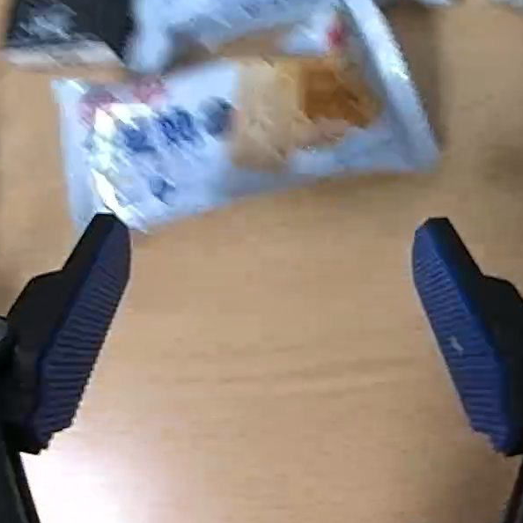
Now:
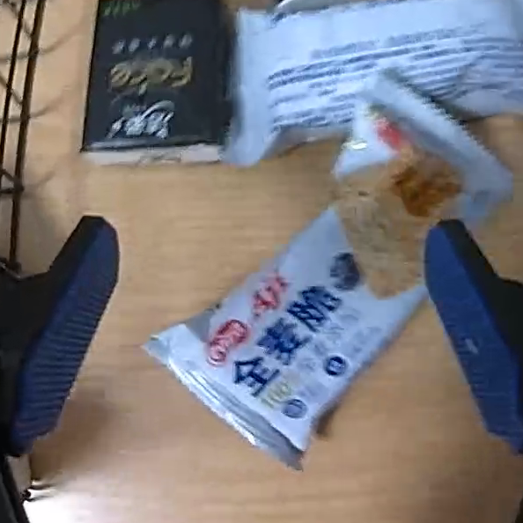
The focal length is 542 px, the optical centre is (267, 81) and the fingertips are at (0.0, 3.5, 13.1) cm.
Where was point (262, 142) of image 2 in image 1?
[157, 41]
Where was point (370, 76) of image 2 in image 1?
out of view
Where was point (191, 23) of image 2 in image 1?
out of view
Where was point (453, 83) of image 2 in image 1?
out of view
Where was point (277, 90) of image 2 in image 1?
out of view
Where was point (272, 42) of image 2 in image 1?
out of view
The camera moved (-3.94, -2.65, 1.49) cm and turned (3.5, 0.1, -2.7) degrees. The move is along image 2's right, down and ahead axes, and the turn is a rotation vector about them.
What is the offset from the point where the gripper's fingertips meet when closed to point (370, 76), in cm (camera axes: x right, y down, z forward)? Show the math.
Same point in image 1: out of view, so can't triangulate
Depth by eye ≈ 16.2 cm
Right of the camera = (x - centre x) × depth / focal length = (370 - 267) × 16.2 / 542 = 3.1 cm
Down from the camera = (y - centre y) × depth / focal length = (76 - 81) × 16.2 / 542 = -0.1 cm
From the fingertips = (right, down, depth) - fingertips = (3.1, -0.1, 16.2) - (0.0, 3.5, 13.1) = (3.1, -3.6, 3.1) cm
Between the fingers? no
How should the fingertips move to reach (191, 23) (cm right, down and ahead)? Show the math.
Same point in image 1: out of view, so can't triangulate
Depth by eye ≈ 18.3 cm
Right of the camera = (x - centre x) × depth / focal length = (191 - 267) × 18.3 / 542 = -2.6 cm
Down from the camera = (y - centre y) × depth / focal length = (23 - 81) × 18.3 / 542 = -2.0 cm
From the fingertips = (right, down, depth) - fingertips = (-2.6, -2.0, 18.3) - (0.0, 3.5, 13.1) = (-2.6, -5.5, 5.2) cm
Between the fingers? no
